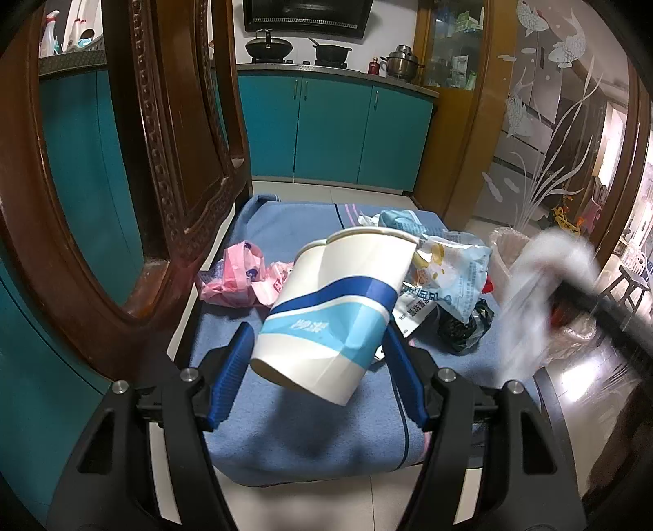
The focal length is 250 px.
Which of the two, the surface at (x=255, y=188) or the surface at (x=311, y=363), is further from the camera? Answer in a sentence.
Of the pair the surface at (x=255, y=188) and the surface at (x=311, y=363), the one farther out is the surface at (x=255, y=188).
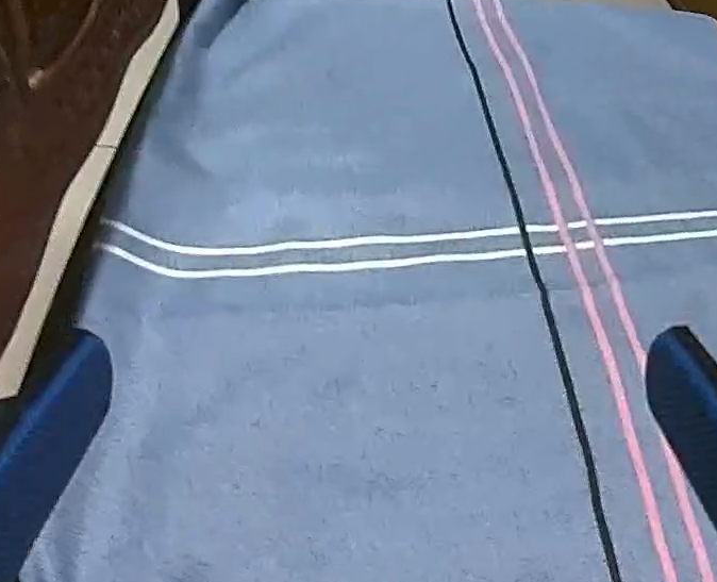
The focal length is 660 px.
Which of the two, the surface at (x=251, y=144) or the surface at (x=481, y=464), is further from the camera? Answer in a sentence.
Of the pair the surface at (x=251, y=144) and the surface at (x=481, y=464), the one farther out is the surface at (x=251, y=144).
